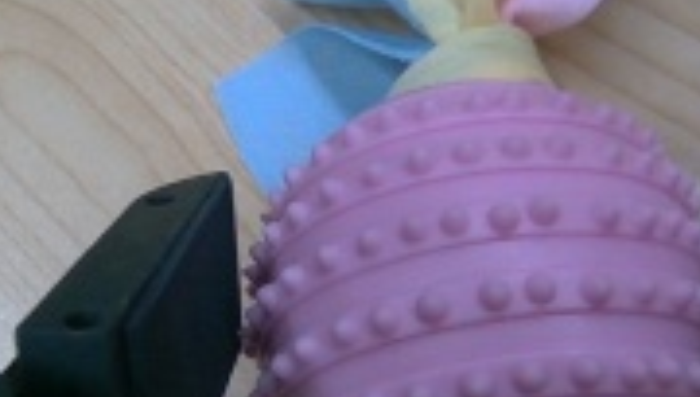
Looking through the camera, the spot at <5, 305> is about 14 cm away.
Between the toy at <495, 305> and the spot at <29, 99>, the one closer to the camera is the toy at <495, 305>.
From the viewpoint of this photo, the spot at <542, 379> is 7 cm away.
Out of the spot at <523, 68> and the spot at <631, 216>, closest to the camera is the spot at <631, 216>.
